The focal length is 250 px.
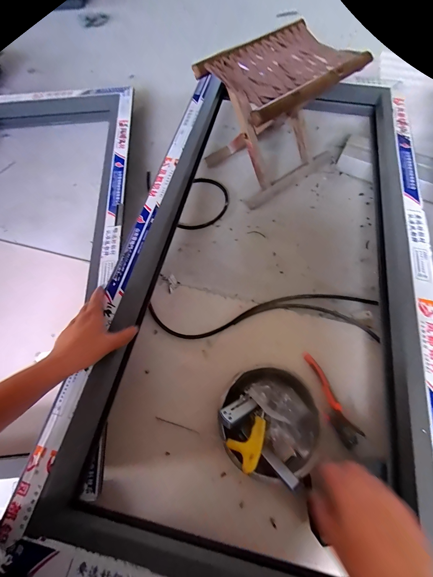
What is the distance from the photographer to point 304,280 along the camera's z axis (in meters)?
0.623

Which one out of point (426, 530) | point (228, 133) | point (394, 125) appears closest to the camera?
point (426, 530)

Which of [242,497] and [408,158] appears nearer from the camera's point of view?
[242,497]

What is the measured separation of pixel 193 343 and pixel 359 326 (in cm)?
37.3

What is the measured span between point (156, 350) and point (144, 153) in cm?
61.6

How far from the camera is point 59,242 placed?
1111 mm

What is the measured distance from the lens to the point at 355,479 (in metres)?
0.267

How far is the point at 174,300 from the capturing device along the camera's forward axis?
0.600 m

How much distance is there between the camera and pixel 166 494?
0.450m

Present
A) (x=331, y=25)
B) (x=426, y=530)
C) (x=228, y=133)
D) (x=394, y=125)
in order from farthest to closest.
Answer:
(x=331, y=25)
(x=228, y=133)
(x=394, y=125)
(x=426, y=530)

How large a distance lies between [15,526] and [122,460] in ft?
0.579

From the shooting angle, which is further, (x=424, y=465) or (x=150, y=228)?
(x=150, y=228)

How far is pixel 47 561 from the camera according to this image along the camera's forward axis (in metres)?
0.302

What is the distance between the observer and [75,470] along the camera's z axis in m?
0.356

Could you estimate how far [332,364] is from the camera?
0.542m

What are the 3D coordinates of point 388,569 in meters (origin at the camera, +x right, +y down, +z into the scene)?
(0.135, 0.221, 0.198)

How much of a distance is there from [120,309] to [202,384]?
23.0 centimetres

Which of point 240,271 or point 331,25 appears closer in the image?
point 240,271

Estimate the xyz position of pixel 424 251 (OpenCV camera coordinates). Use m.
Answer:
(0.400, -0.072, 0.486)

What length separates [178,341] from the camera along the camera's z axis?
56.6cm

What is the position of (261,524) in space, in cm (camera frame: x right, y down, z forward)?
(7.6, 40.3, 43.0)

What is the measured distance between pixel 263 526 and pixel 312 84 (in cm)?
84.2

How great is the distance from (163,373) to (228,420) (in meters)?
0.179
